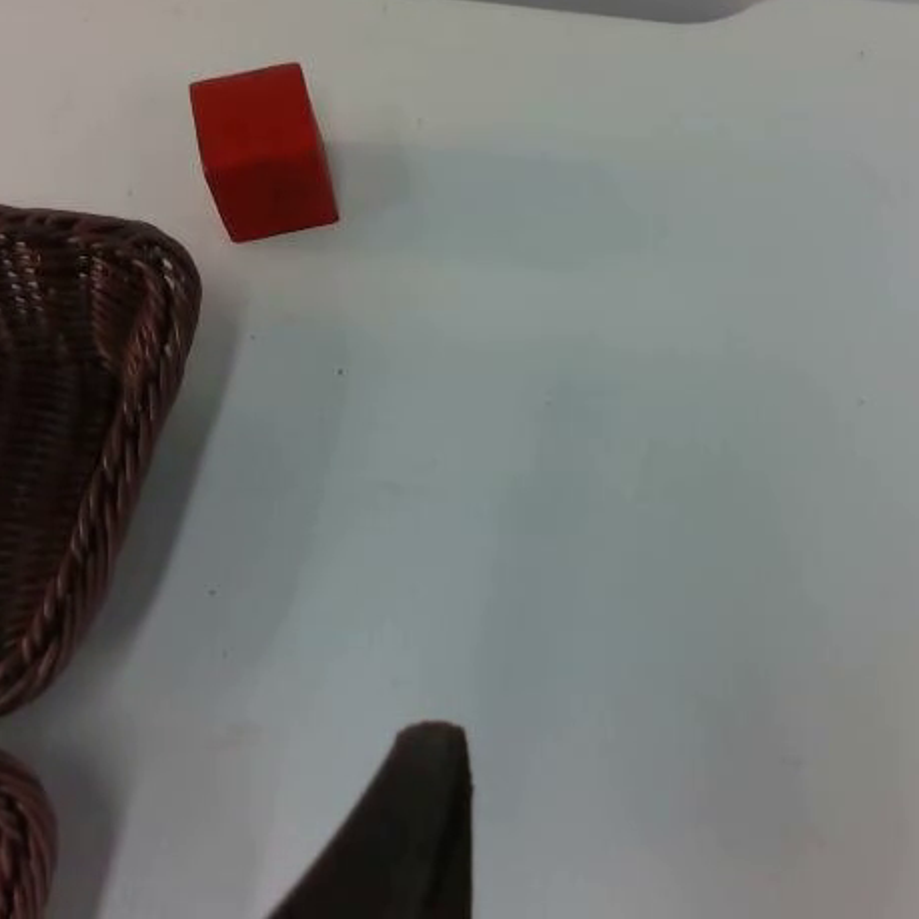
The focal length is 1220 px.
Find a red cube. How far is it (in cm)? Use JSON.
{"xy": [265, 159], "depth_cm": 50.4}
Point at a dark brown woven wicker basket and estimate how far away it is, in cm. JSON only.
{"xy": [41, 327], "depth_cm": 49.4}
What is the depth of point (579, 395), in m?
0.502
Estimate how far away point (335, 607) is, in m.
0.463
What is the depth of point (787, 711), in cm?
43.7
